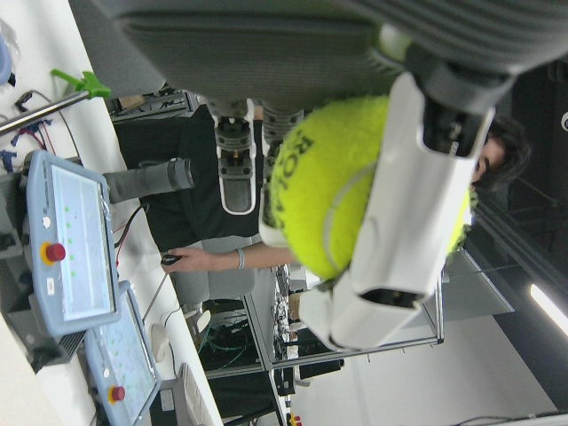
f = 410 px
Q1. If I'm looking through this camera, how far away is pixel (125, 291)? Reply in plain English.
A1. Looks like 0.860 m.

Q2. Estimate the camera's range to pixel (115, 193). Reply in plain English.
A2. Close to 0.912 m.

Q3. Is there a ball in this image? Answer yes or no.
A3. yes

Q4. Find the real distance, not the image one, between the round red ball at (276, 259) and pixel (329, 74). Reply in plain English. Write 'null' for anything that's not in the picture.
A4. null

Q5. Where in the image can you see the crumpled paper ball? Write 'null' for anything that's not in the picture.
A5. null

